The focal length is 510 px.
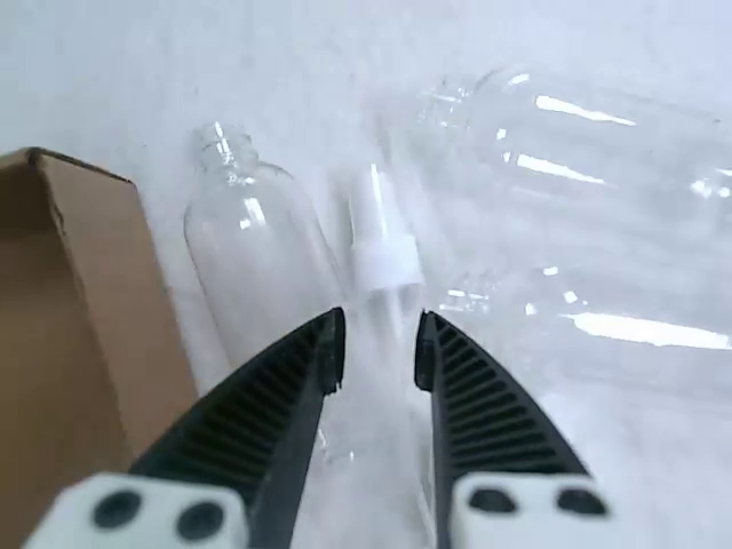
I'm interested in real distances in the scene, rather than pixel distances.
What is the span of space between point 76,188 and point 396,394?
12.1 centimetres

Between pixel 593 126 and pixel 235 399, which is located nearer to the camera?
pixel 235 399

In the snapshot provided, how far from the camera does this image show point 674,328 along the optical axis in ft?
0.563

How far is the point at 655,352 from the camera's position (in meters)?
0.172

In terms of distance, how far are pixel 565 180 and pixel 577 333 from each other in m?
0.052

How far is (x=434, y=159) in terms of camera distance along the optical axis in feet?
0.599

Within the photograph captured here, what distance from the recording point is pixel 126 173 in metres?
0.195

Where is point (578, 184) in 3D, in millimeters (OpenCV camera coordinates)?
(69, -31, 177)

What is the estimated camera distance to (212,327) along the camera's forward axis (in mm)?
188

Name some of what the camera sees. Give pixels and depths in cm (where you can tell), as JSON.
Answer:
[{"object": "box wall", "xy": [69, 309], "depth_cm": 19.3}, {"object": "uncapped clear bottle", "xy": [252, 252]}]

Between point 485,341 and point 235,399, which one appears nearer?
point 235,399

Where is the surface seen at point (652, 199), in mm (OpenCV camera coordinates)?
(92, -25, 173)

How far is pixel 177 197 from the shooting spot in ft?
0.630

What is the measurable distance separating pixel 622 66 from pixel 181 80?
0.521 ft

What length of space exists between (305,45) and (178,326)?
113 mm

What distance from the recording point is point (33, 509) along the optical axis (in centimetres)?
19.1

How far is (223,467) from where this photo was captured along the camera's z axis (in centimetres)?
8.5
